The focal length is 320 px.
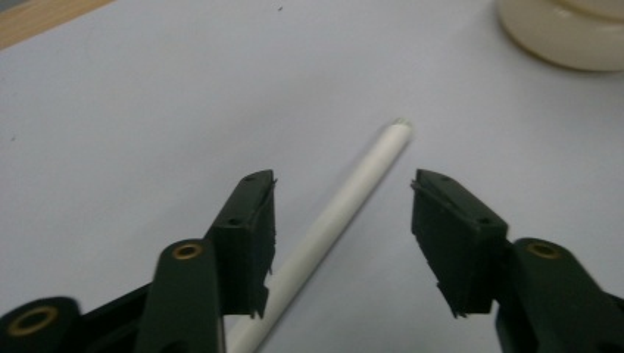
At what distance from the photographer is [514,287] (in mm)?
63

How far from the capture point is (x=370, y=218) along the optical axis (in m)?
0.156

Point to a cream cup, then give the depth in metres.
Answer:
(567, 33), 0.165 metres

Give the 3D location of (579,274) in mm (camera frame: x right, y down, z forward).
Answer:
(50, 18, 59)

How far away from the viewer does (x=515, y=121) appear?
0.570ft

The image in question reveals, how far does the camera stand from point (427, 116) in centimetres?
17.9

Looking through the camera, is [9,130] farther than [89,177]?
Yes

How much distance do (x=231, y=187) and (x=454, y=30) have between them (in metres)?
0.173

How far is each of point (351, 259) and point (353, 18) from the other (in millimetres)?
165

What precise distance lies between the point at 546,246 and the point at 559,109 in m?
0.148

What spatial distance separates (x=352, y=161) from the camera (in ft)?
0.559

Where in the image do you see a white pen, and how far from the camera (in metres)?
(346, 202), 0.149 metres

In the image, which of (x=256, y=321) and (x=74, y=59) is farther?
(x=74, y=59)

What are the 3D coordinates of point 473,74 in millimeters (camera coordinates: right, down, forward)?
(96, -62, 190)

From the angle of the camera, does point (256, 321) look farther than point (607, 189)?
No

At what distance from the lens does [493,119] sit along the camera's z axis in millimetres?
175

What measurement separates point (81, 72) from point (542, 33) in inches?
11.33

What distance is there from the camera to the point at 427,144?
0.171 meters

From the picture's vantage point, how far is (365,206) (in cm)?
15.9
